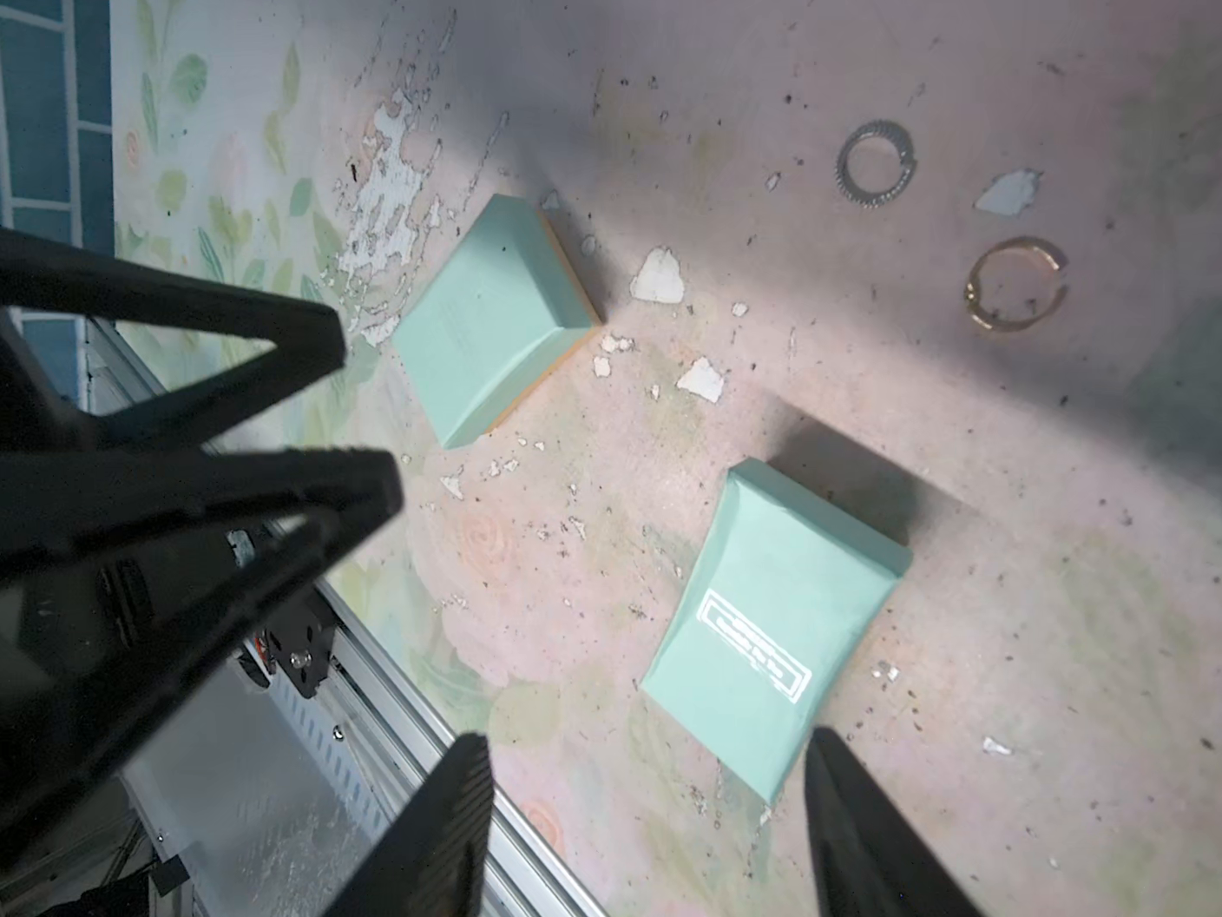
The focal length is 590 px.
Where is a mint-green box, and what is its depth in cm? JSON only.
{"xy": [793, 573], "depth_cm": 15.7}
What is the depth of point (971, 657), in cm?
16.3
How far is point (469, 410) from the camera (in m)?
0.218
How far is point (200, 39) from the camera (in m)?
0.344
